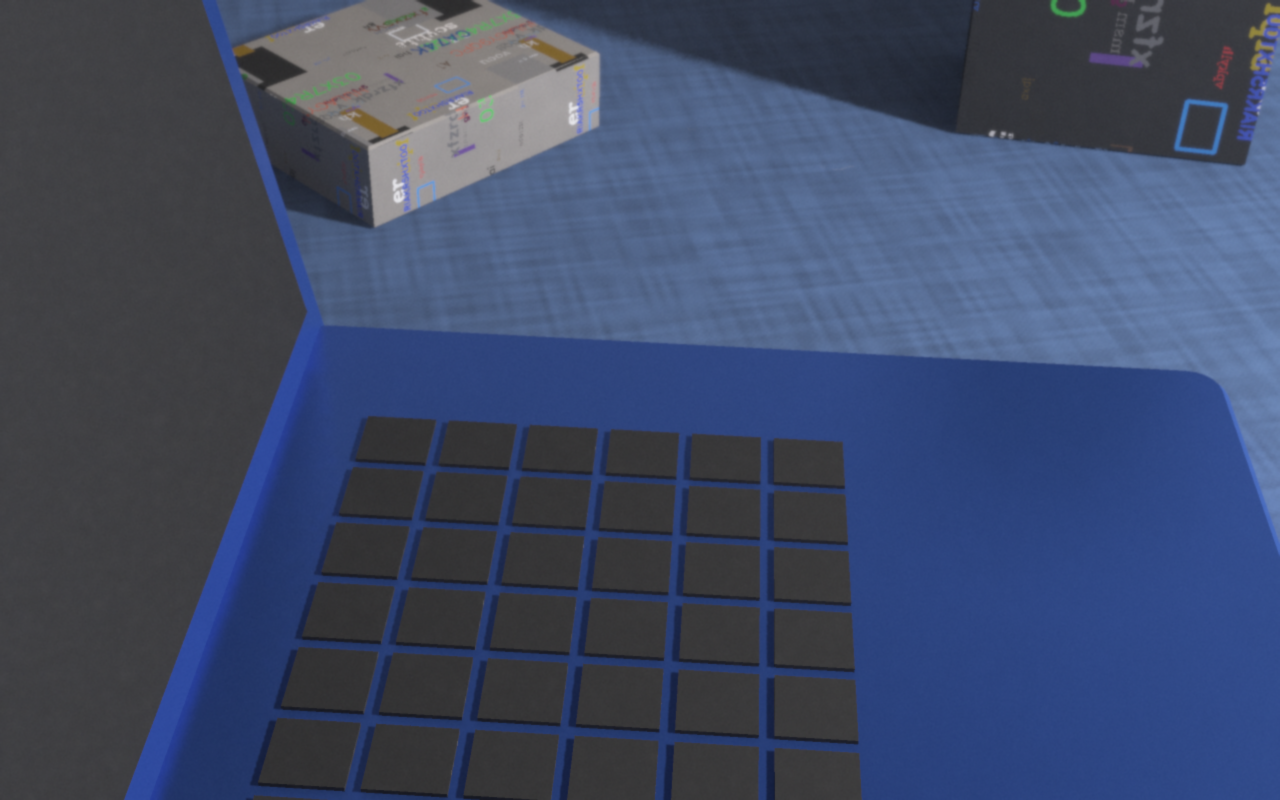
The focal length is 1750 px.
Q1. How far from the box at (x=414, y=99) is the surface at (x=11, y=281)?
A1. It's about 23.5 centimetres.

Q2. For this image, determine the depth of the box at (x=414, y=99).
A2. It's roughly 51.0 centimetres from the lens.

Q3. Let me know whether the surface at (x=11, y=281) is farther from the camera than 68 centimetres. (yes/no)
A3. no

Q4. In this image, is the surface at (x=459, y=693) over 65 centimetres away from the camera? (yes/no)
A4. no

